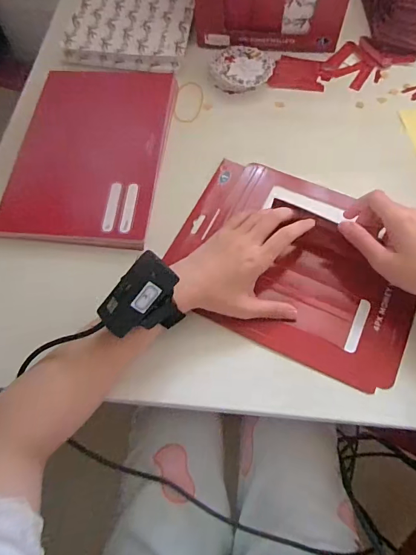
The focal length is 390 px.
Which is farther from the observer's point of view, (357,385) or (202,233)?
(202,233)

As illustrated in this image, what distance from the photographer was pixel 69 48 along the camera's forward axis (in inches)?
21.60

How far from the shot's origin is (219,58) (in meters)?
0.526

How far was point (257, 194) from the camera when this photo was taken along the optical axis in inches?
18.09

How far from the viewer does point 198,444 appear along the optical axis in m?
0.436

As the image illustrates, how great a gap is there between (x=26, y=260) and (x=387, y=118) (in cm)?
50.3

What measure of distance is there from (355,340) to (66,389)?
27.2cm

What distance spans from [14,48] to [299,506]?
3.399 feet

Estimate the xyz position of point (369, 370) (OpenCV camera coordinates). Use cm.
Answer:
(15.2, 8.8, 36.4)

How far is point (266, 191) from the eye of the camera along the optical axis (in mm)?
461

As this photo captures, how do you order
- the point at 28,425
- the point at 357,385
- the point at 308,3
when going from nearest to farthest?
the point at 28,425 → the point at 357,385 → the point at 308,3

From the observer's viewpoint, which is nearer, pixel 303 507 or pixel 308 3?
pixel 303 507

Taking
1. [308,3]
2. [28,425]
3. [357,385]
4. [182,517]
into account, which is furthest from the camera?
[308,3]

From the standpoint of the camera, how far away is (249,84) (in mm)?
501

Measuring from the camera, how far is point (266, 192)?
460mm

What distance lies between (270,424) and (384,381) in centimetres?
12.7

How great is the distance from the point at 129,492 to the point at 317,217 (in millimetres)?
350

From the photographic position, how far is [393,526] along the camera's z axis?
25.18 inches

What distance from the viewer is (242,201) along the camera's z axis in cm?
45.8

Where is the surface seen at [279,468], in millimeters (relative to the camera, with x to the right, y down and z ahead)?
(73, 197, 398)

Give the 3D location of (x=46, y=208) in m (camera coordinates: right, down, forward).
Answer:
(-0.198, -0.084, 0.475)

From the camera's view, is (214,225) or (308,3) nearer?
(214,225)

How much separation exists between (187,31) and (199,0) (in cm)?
4.3
